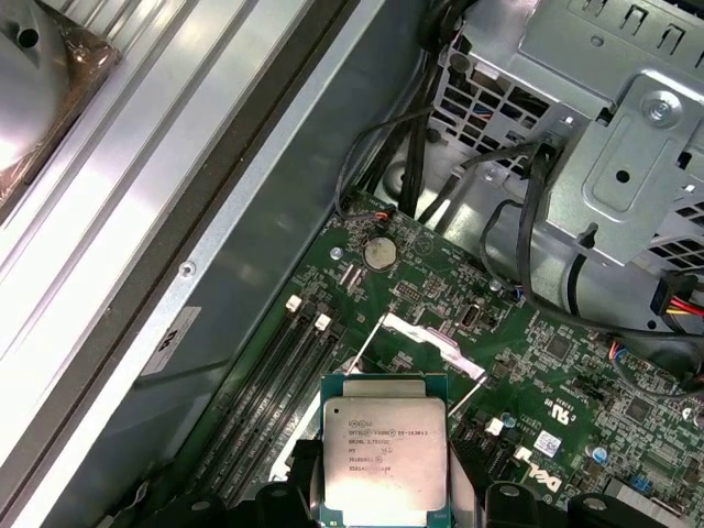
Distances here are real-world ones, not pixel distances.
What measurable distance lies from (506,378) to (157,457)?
212mm

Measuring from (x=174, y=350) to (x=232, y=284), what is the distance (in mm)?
36

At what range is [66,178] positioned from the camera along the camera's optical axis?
313 millimetres

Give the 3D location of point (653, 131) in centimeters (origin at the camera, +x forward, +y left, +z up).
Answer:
(19.3, -13.6, 6.2)

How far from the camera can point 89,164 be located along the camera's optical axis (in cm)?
31.4

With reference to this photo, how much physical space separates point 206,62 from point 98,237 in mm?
149

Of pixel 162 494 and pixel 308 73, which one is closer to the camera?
pixel 308 73

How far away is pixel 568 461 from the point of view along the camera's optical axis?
25.7 cm

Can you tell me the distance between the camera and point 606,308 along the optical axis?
0.278 m

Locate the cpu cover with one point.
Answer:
(424, 340)

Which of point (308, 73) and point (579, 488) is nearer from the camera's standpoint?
point (308, 73)

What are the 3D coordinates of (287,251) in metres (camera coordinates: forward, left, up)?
(0.248, 0.035, 0.011)

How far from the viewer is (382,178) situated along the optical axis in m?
0.296

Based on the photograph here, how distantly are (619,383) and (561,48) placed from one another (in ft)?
0.631

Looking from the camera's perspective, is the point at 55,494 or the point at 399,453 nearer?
the point at 55,494

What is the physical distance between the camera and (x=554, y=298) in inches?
11.02

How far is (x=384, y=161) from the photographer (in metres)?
0.293

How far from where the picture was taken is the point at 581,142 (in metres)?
0.195
